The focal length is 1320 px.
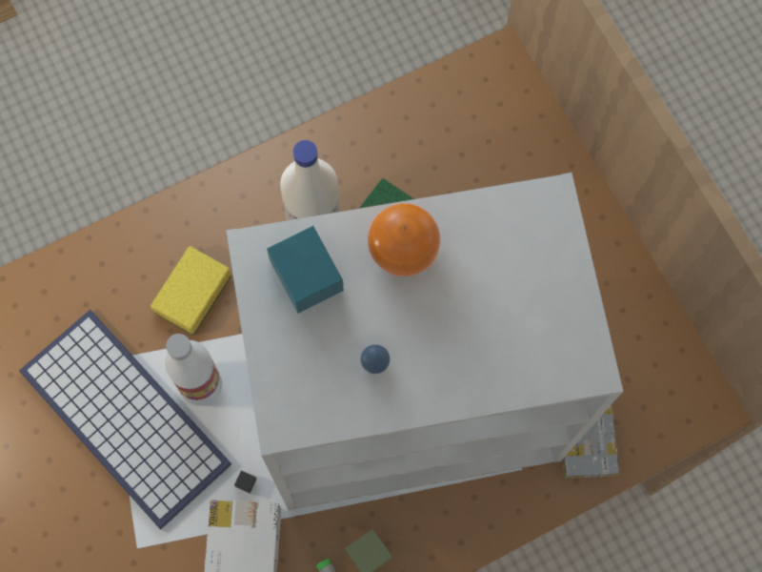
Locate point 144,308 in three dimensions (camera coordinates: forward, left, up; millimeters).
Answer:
(1890, 338, -32)

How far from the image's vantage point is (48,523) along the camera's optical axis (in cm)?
180.3

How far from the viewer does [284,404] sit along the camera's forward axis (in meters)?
1.374

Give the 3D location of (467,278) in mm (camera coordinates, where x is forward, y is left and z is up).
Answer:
(1414, -92, 8)

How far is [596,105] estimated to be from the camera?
1.841 m

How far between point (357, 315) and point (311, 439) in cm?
14.1

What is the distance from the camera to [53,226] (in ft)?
8.835

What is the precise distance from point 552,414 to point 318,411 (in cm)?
30.7

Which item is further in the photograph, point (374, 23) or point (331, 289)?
point (374, 23)

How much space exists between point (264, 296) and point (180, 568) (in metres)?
0.551

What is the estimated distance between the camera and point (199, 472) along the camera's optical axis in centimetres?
180.7

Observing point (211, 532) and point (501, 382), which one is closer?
point (501, 382)

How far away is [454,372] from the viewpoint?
1.385 m

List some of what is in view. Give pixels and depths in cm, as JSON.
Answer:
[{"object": "cube", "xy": [369, 553], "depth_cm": 175.1}, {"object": "box", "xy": [305, 269], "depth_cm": 137.1}]

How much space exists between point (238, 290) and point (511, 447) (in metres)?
0.458

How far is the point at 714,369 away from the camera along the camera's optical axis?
187.1 cm

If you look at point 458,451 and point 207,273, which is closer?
point 458,451

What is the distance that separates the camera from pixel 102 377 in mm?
1843
